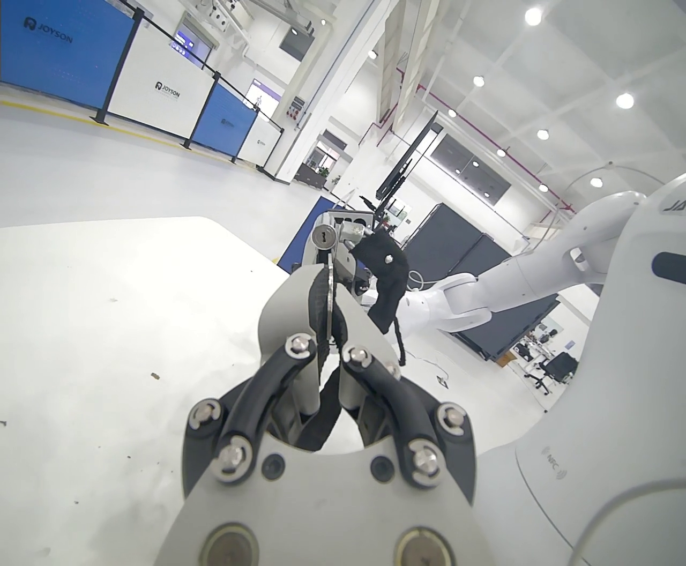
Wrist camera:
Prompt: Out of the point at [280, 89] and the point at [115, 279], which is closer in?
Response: point at [115, 279]

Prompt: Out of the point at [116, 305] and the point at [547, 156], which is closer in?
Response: point at [116, 305]

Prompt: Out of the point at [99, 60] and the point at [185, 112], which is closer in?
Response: point at [99, 60]

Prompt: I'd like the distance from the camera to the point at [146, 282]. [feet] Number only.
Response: 1.3

